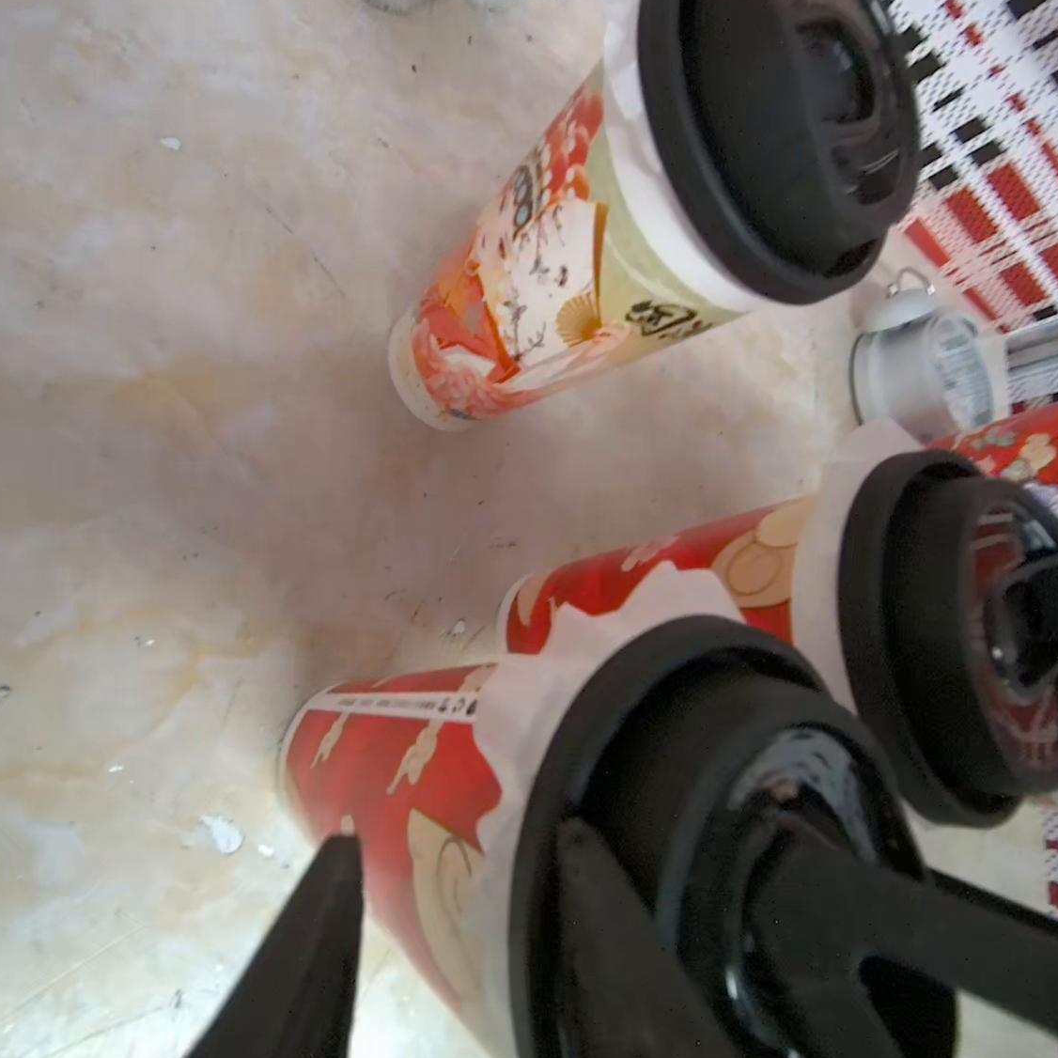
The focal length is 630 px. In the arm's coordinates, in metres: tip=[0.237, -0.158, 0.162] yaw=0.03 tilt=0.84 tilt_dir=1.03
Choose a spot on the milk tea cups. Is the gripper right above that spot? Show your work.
Milk tea cups: at (557, 270)
Where the gripper would land: (455, 864)
Gap right in the picture: about 0.057 m
Gap up in the picture: about 0.129 m
Picture right, in the arm's axes = (cos(yaw), sin(yaw)) = (cos(0.03), sin(0.03)) = (1.000, 0.030)
Picture up, in the arm's axes = (-sin(yaw), cos(yaw)) = (-0.030, 1.000)
Move = gap right * picture right + gap up * picture up = 0.057 * (1.000, 0.030) + 0.129 * (-0.030, 1.000) = (0.053, 0.131) m
Goal = tip + move = (0.237, -0.158) + (0.053, 0.131) = (0.290, -0.027) m
Length of the move = sqrt(0.053^2 + 0.131^2) = 0.141 m
Lined up (within 0.02 m)? 0.141 >= 0.02, so no
